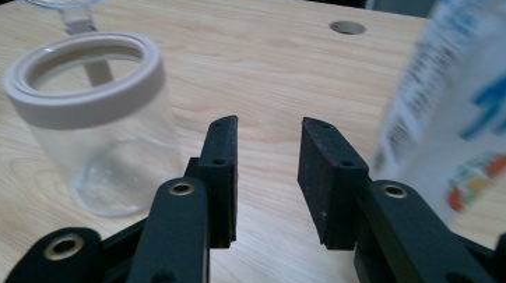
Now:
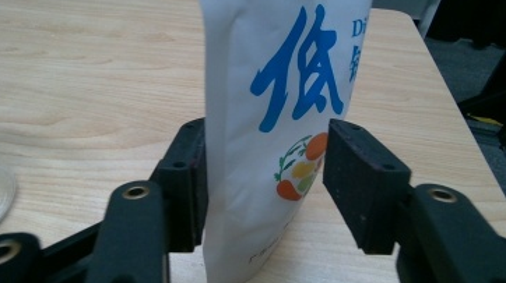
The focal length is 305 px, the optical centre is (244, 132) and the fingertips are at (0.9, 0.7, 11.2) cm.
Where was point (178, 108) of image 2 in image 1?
[310, 111]
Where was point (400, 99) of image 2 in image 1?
out of view
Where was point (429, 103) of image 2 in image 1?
out of view
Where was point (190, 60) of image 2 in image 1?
[316, 67]
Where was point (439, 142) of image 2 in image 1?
out of view
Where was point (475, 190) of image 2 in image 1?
out of view
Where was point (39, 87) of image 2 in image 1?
[185, 77]
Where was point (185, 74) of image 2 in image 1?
[313, 80]
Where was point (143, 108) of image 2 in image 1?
[278, 107]
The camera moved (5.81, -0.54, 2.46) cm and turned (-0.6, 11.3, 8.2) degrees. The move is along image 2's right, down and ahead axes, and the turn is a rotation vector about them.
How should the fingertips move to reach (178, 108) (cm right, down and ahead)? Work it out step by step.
Match in image 1: (310, 111)
Lens distortion: small
Without the rotation = (310, 111) rotated by (0.6, -11.3, -8.2) degrees = (245, 104)
Shift in x = 245 − 178 = 67 px
Pixels from centre = 245 − 244 = 1 px
Depth = (focal length × move right − pixels from centre × move ahead) ÷ shift = (305 × 5.81 − 1 × 2.46) ÷ 67 = (1772.05 − 2.46) ÷ 67 = 1769.59 ÷ 67 = 26.4 cm
Right of the camera = (x − centre x) × depth ÷ focal length = (178 − 244) × 26.4 ÷ 305 = -5.7 cm
Down from the camera = (y − centre y) × depth ÷ focal length = (108 − 132) × 26.4 ÷ 305 = -2.1 cm
Offset = (right, down, depth) − fingertips = (-5.7, -2.1, 26.4) − (0.9, 0.7, 11.2) = (-6.6, -2.8, 15.2) cm
Between the fingers? no
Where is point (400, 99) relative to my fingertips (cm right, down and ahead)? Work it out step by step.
Match in image 1: out of view, so can't triangulate
Depth ≈ 27.3 cm
Right of the camera = (x − centre x) × depth ÷ focal length = (400 − 244) × 27.3 ÷ 305 = 14.0 cm
Down from the camera = (y − centre y) × depth ÷ focal length = (99 − 132) × 27.3 ÷ 305 = -3.0 cm
Offset = (right, down, depth) − fingertips = (14.0, -3.0, 27.3) − (0.9, 0.7, 11.2) = (13.1, -3.7, 16.1) cm
Between the fingers? no
